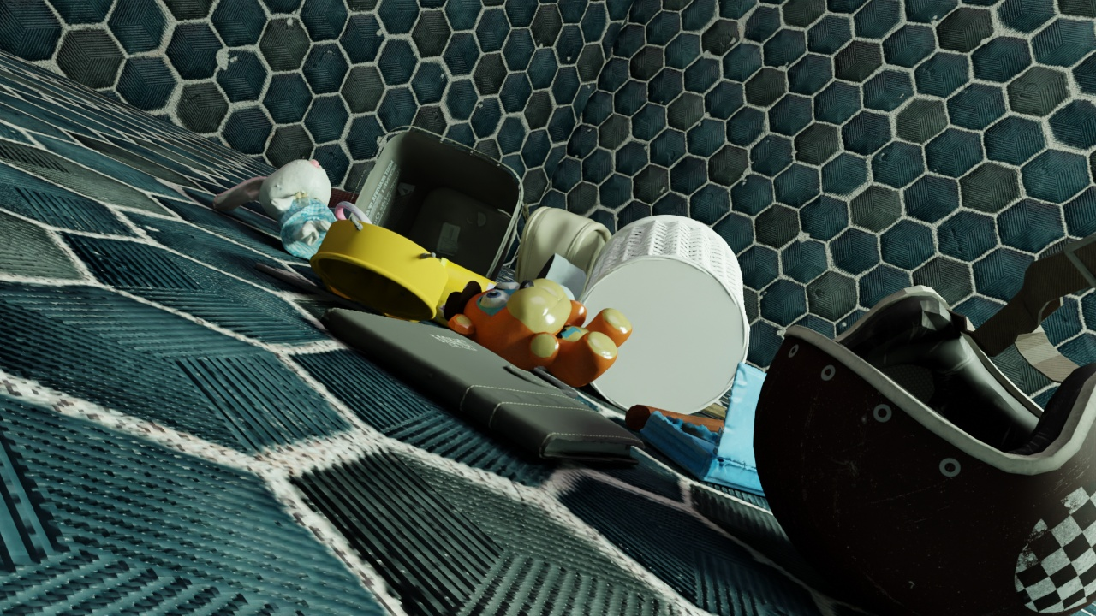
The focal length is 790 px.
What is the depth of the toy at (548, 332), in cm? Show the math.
Edges: (451, 293), (610, 366)
Physical size ≈ 16.4 cm
Size in pixels = √((610 − 451)² + (366 − 293)²) = 175 px
Depth = focal length × physical size / size in pixels = 790 × 16.4 / 175 = 74.0 cm
